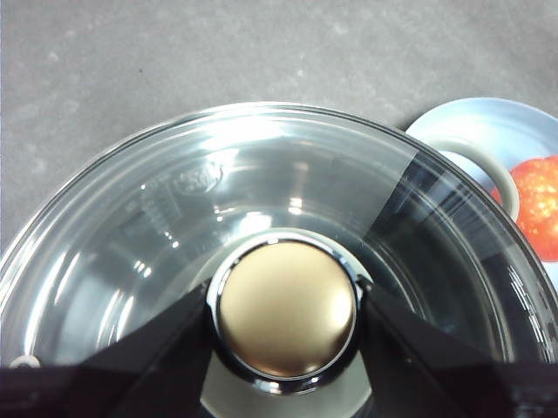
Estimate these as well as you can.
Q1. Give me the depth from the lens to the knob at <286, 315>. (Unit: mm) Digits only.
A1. 105

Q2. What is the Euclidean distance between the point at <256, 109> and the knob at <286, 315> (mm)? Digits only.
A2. 135

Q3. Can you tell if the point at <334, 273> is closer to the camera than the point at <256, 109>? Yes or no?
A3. Yes.

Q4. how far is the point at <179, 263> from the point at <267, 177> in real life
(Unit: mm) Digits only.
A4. 69

